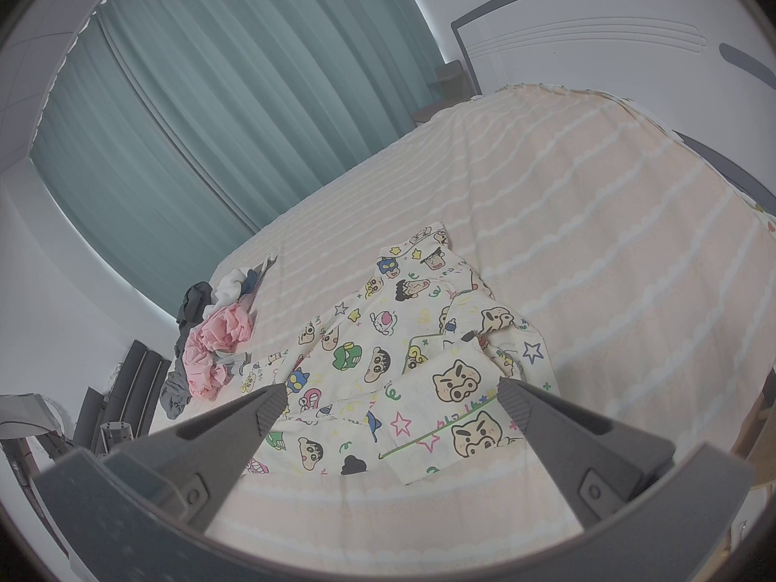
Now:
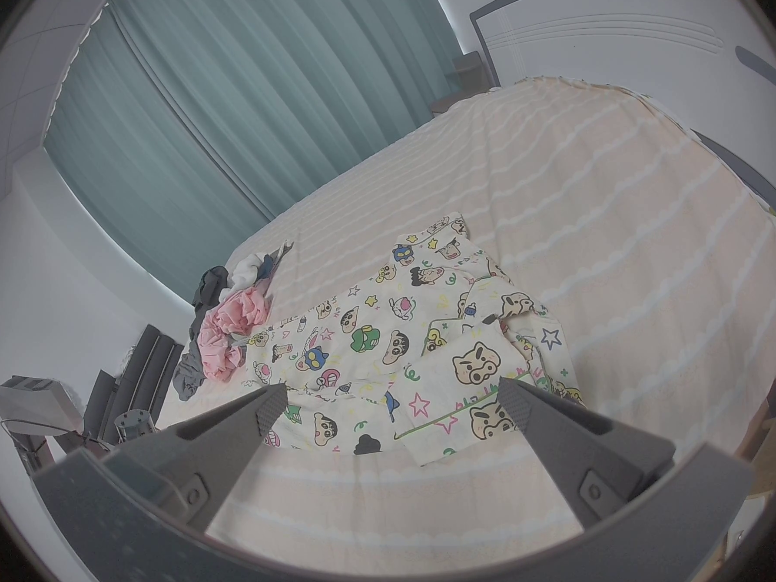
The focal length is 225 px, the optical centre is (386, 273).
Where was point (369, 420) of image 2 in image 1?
[353, 440]
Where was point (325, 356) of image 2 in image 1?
[306, 376]
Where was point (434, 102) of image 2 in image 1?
[417, 112]
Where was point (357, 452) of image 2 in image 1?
[344, 473]
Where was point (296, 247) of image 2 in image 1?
[279, 261]
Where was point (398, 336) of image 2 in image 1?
[379, 353]
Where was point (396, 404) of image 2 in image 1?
[378, 424]
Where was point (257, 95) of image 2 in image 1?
[241, 107]
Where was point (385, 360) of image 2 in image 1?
[367, 379]
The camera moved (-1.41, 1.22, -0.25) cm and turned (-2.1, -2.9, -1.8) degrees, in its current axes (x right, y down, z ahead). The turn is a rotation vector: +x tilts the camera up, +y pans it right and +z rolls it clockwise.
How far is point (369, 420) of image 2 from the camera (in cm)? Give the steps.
Same point in image 1: (353, 440)
Lens distortion: too large to triangulate
Estimated depth ≈ 25.5 cm
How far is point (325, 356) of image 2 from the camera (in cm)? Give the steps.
Same point in image 1: (306, 376)
Lens distortion: too large to triangulate
Estimated depth ≈ 36.3 cm
